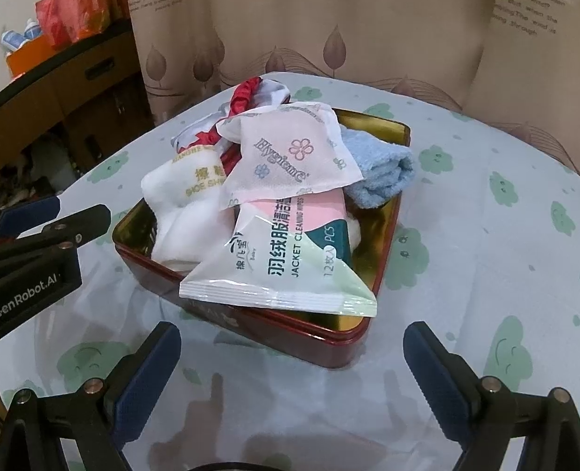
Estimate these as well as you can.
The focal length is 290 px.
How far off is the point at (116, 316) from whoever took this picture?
About 18.2 centimeters
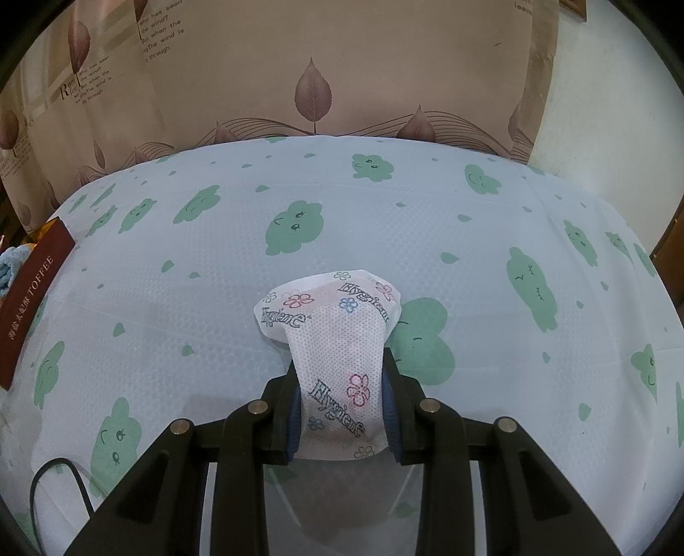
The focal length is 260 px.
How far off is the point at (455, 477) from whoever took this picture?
About 4.7 centimeters
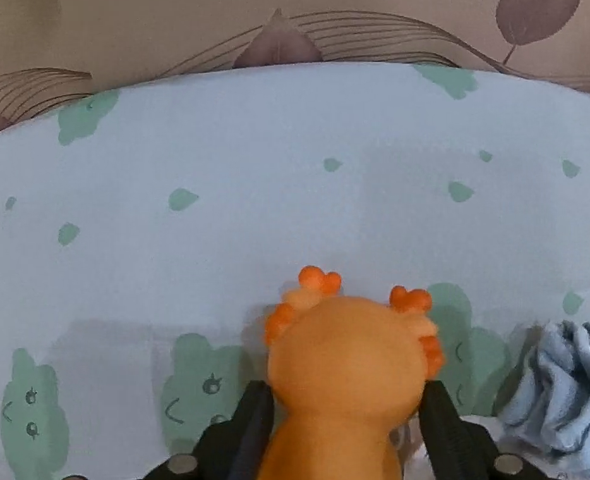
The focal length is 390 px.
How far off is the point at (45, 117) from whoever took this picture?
About 20.0 centimeters
